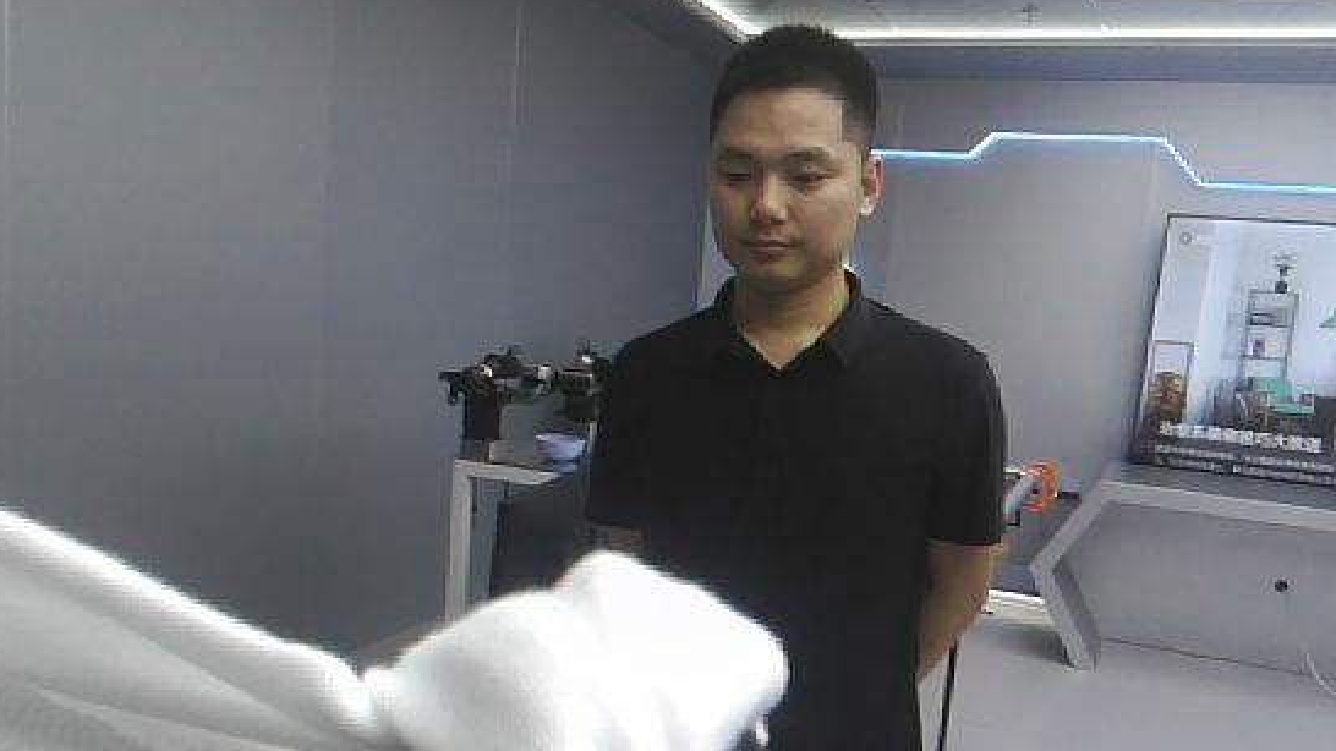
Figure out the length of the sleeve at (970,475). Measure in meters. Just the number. 0.190
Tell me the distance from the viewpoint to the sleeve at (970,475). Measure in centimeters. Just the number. 125.8
